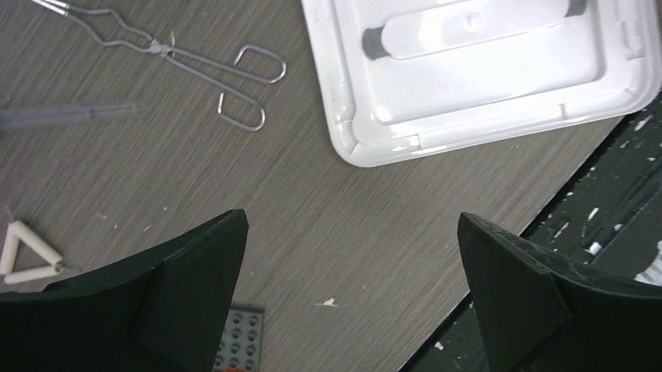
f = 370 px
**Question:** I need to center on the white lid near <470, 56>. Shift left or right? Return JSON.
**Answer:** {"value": "right"}

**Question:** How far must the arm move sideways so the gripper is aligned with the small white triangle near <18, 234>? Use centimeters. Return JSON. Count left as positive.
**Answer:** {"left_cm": 32.9}

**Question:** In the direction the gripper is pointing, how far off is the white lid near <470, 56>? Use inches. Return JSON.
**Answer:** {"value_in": 8.3}

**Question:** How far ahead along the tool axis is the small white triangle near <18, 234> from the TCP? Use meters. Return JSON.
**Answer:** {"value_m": 0.100}

